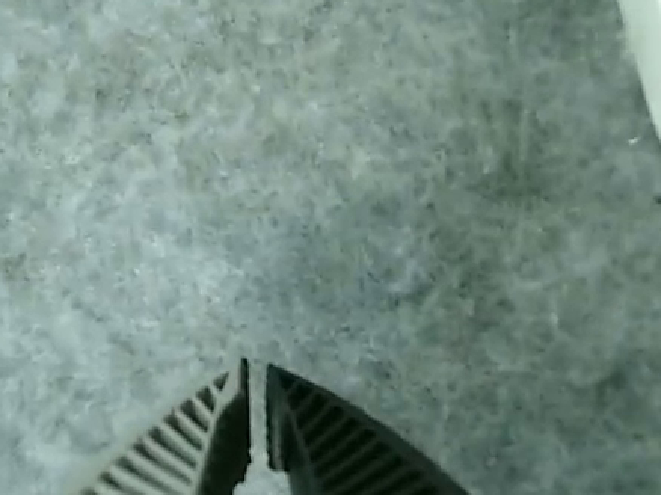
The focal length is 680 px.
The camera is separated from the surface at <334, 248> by 12.0 cm.
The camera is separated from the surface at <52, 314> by 12.4 cm.
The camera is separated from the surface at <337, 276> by 12.0 cm.
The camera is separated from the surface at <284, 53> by 12.0 cm.
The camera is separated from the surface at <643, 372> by 12.0 cm.
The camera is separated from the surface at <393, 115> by 11.9 cm.
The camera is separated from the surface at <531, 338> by 11.9 cm.
